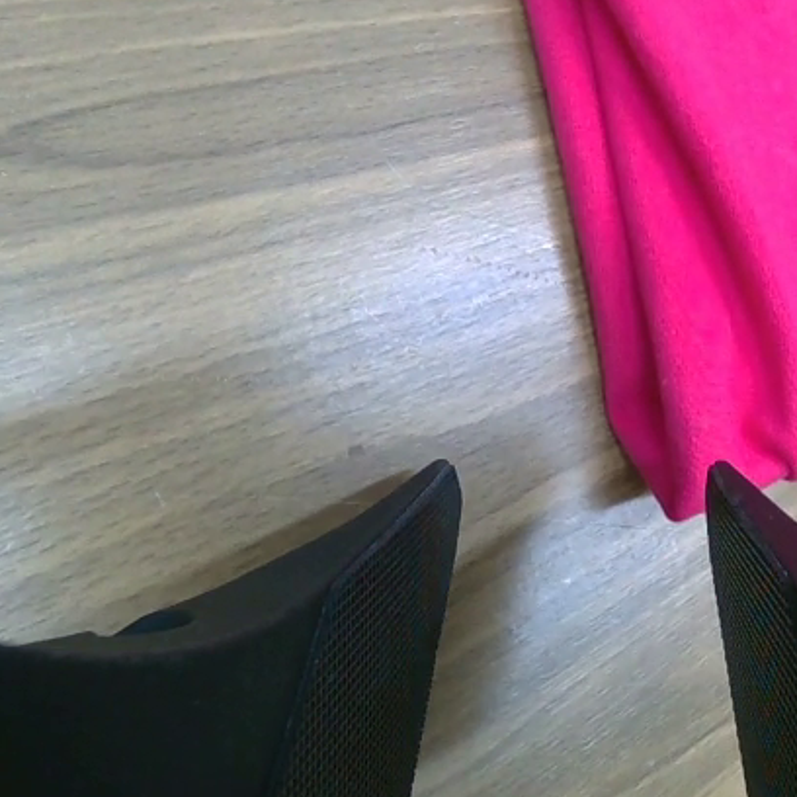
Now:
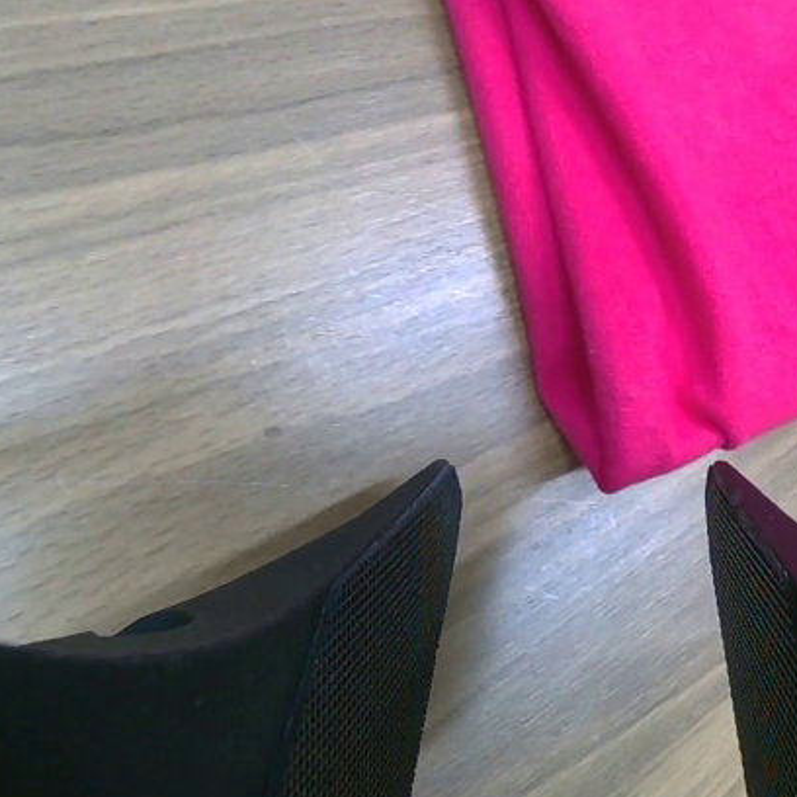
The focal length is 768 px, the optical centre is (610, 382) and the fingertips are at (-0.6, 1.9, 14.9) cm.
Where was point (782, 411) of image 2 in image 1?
out of view
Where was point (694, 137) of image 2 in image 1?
[767, 170]
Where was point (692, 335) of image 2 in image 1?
[762, 366]
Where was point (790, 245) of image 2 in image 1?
out of view
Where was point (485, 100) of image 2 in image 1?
[567, 127]
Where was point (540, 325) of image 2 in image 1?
[613, 351]
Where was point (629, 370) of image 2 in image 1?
[700, 400]
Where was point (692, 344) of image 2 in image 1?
[761, 376]
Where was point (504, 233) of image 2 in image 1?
[580, 259]
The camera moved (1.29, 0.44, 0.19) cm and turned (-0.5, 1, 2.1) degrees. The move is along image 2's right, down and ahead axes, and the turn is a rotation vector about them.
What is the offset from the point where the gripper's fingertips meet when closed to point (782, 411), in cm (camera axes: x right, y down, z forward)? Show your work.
Match in image 1: out of view, so can't triangulate
Depth by eye ~ 18.5 cm
Right of the camera = (x - centre x) * depth / focal length = (782 - 610) * 18.5 / 768 = 4.1 cm
Down from the camera = (y - centre y) * depth / focal length = (411 - 382) * 18.5 / 768 = 0.7 cm
Offset = (right, down, depth) - fingertips = (4.1, 0.7, 18.5) - (-0.6, 1.9, 14.9) = (4.7, -1.2, 3.6) cm
Would the fingertips close on that exact spot? no
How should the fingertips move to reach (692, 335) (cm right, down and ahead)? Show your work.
Match in image 1: (762, 366)
Lens distortion: small
Corrected for the turn = (762, 366) rotated by (0.5, -1, -2.1) degrees = (747, 354)
Disparity in x = 747 - 692 = 55 px
Pixels from centre = 747 - 610 = 137 px
Depth = (focal length * move right - pixels from centre * move ahead) / disparity = (768 * 1.29 - 137 * 0.19) / 55 = (990.72 - 26.03) / 55 = 964.69 / 55 = 17.5 cm
Right of the camera = (x - centre x) * depth / focal length = (692 - 610) * 17.5 / 768 = 1.9 cm
Down from the camera = (y - centre y) * depth / focal length = (335 - 382) * 17.5 / 768 = -1.1 cm
Offset = (right, down, depth) - fingertips = (1.9, -1.1, 17.5) - (-0.6, 1.9, 14.9) = (2.5, -3.0, 2.6) cm
Would the fingertips close on that exact spot? no
